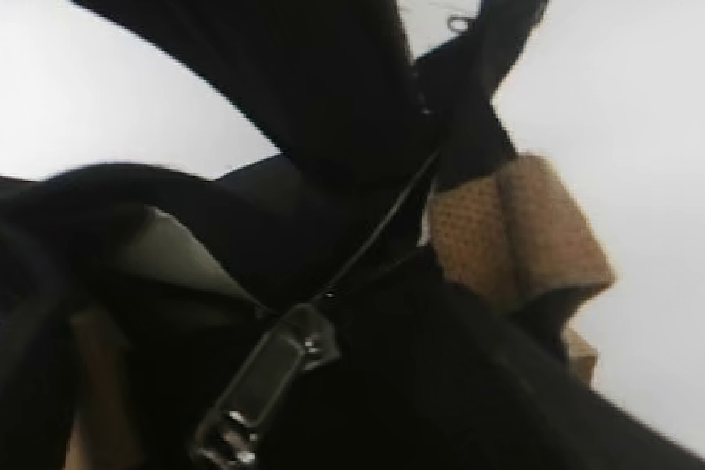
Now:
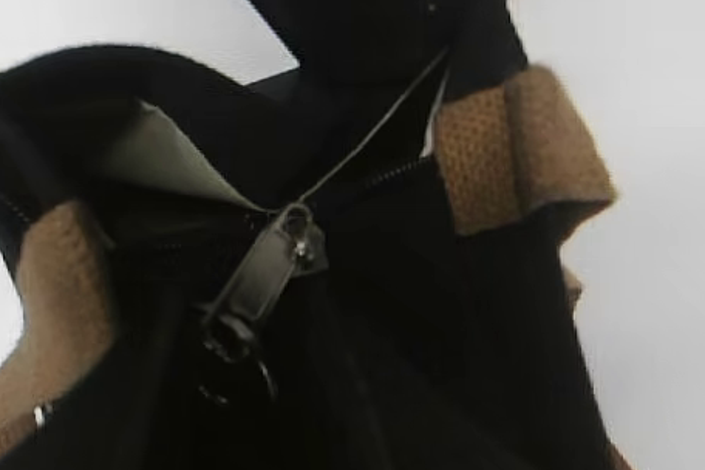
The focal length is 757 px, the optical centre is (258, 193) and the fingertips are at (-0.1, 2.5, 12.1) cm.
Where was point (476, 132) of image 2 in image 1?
[471, 220]
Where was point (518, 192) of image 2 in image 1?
[517, 280]
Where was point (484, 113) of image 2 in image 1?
[477, 202]
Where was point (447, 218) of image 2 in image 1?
[449, 307]
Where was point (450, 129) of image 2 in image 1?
[445, 218]
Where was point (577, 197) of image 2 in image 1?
[575, 282]
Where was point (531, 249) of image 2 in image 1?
[534, 334]
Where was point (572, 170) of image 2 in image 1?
[569, 255]
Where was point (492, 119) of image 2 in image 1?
[486, 208]
